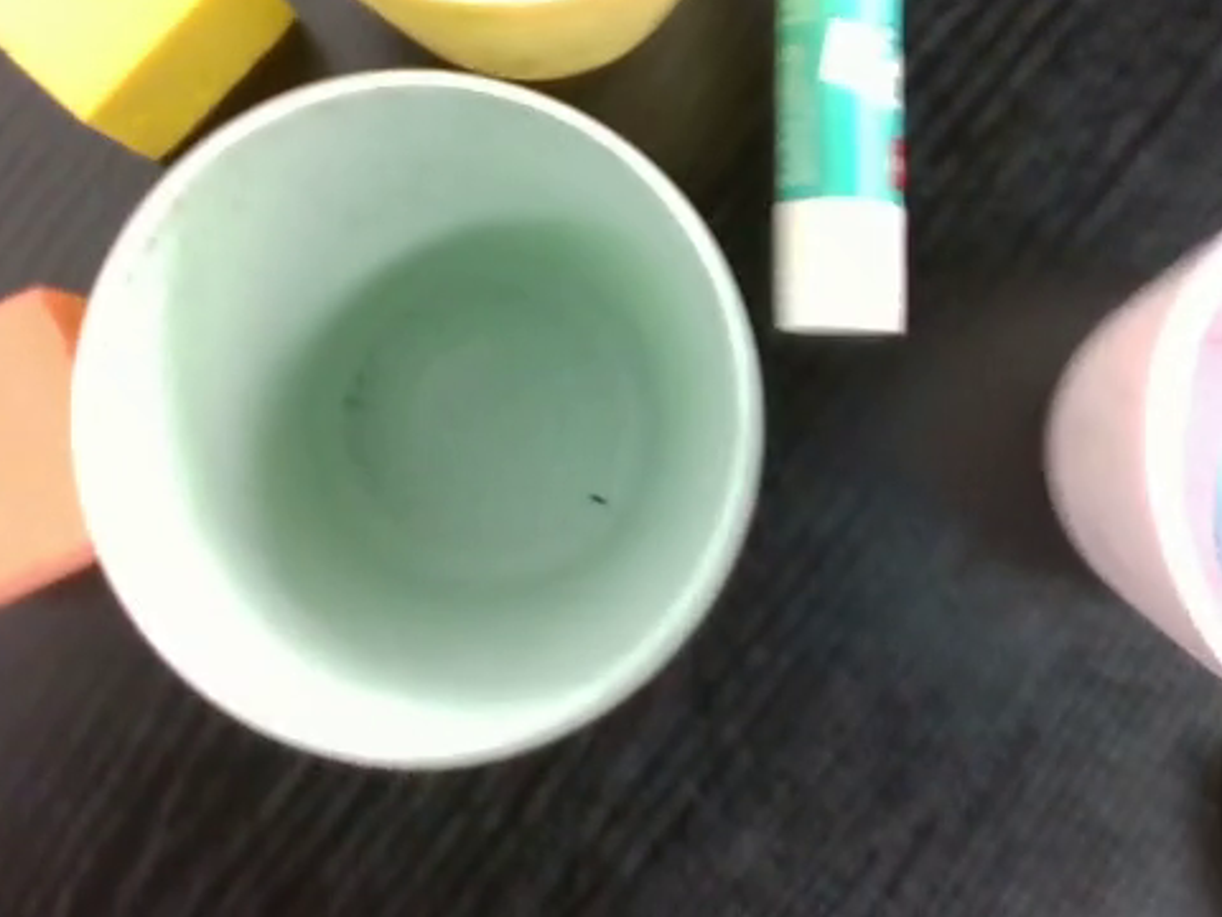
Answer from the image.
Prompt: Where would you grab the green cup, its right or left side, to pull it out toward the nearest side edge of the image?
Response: left

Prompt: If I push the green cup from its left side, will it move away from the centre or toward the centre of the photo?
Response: toward the centre

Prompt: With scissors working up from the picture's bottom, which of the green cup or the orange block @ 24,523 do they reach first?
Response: the orange block

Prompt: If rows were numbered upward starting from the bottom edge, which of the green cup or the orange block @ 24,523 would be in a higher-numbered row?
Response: the green cup

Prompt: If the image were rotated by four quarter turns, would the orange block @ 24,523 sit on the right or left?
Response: left

